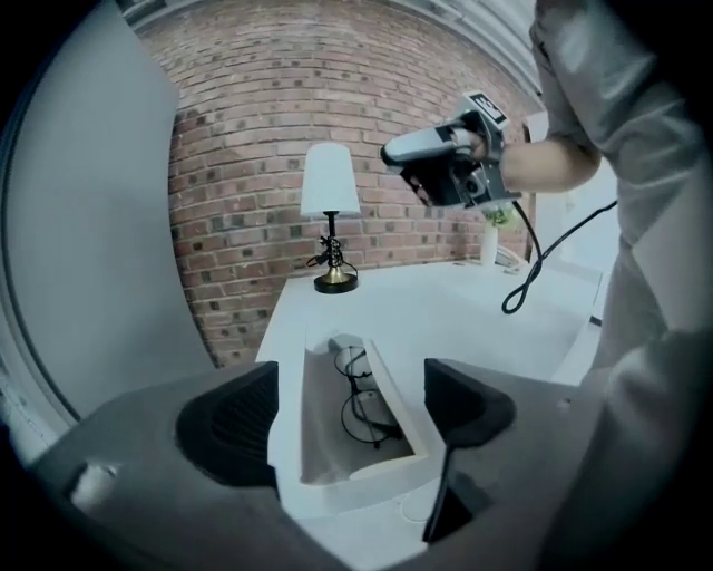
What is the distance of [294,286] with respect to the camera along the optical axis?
1.681 ft

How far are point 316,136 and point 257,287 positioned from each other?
22.98 inches

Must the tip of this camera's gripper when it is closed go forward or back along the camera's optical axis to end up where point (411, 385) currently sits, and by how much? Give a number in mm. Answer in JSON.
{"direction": "forward", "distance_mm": 58}

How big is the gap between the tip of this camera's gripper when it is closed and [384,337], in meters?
0.157

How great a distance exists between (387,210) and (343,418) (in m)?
0.660

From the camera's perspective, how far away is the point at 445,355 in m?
0.207

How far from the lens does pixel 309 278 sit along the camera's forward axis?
0.586 meters

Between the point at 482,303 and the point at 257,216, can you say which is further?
the point at 257,216

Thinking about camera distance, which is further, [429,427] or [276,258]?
[276,258]

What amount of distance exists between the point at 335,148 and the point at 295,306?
1.261 ft

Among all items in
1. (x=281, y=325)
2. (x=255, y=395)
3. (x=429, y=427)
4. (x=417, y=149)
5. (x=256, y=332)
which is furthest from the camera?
(x=256, y=332)

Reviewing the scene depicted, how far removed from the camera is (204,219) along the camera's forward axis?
1.453 feet

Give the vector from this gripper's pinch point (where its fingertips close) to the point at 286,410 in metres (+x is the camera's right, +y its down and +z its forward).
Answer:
(-0.079, 0.077, 0.030)

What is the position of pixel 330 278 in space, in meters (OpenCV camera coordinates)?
(-0.073, -0.013, 0.462)

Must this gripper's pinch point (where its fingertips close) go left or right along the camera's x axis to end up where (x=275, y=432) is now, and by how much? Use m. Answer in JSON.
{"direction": "left", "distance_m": 0.083}

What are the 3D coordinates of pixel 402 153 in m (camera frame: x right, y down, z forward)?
(0.049, -0.138, 0.150)

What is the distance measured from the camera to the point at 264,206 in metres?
0.500

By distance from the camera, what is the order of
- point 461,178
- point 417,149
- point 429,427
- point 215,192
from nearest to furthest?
point 429,427, point 417,149, point 461,178, point 215,192

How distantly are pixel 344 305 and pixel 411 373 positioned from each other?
220 millimetres

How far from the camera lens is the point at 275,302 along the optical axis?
607mm

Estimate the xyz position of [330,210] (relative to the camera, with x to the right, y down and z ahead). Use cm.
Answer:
(-5.9, -16.2, 35.5)

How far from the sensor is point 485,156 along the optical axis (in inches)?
5.66

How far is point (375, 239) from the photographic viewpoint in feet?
2.140

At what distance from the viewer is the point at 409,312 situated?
0.328m

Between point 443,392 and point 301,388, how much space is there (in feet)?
0.538

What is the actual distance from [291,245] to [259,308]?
0.894 feet

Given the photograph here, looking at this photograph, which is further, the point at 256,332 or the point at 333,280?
the point at 256,332
